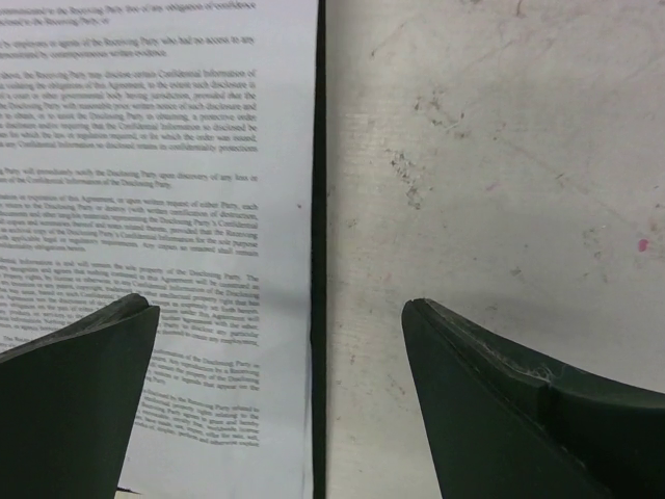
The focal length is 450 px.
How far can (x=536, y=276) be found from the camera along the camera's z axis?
0.721ft

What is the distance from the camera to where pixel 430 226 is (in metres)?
0.224

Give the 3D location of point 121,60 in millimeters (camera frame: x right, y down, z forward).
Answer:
(-105, -94, 214)

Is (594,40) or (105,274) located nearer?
(594,40)

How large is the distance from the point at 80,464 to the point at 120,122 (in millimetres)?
179

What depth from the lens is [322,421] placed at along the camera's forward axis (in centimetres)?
24.3

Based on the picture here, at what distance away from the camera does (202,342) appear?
0.794ft

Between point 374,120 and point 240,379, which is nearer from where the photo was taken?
point 374,120

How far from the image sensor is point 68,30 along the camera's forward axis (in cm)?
21.1

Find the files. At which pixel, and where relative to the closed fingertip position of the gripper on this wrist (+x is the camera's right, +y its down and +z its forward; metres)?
(109, 156), offset (-0.098, -0.067, 0.076)

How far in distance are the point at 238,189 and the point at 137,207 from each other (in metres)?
0.056

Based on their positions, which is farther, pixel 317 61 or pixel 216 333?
pixel 216 333

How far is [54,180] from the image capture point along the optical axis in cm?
22.9

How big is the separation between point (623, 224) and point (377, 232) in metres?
0.108

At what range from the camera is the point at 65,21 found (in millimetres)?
210

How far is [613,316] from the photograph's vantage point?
8.56 inches

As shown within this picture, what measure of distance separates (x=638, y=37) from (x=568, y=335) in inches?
5.21

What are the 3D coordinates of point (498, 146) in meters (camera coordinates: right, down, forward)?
(0.075, -0.048, 0.215)
